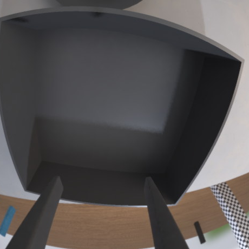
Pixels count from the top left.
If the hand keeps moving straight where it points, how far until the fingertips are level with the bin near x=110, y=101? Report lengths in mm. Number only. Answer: 137
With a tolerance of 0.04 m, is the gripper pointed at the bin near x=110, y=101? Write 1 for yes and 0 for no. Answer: 1
